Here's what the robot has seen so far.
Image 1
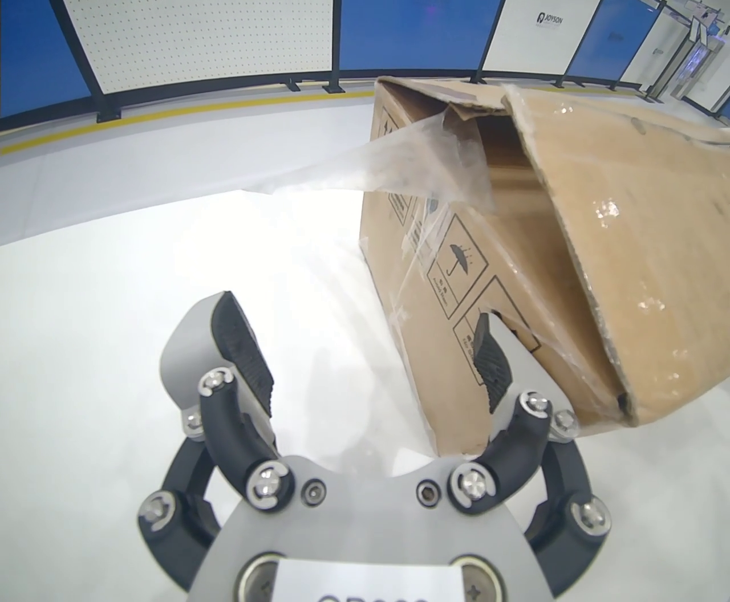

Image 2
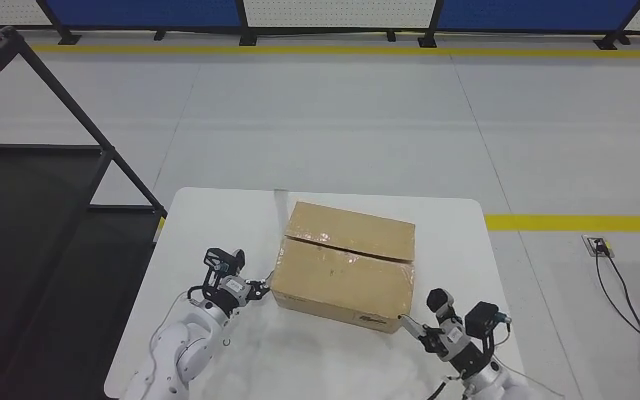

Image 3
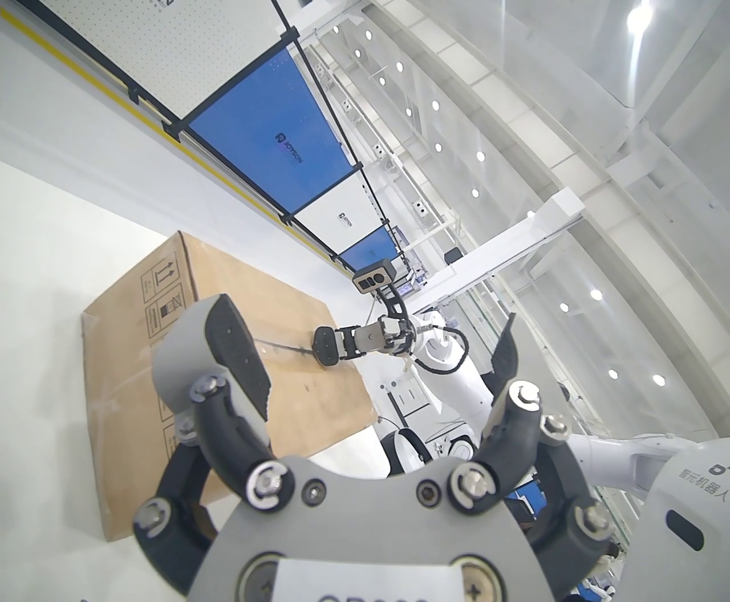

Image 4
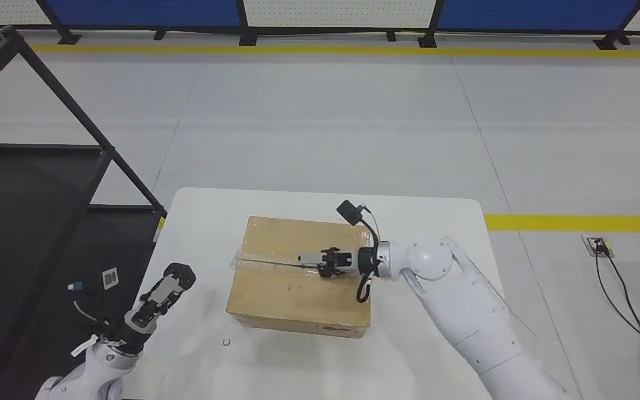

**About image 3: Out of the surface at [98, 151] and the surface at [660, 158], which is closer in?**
the surface at [98, 151]

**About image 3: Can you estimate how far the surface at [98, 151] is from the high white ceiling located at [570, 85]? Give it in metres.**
approx. 9.908 m

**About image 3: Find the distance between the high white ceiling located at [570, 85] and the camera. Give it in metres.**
approx. 6.692 m

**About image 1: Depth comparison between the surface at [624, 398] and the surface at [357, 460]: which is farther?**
the surface at [357, 460]

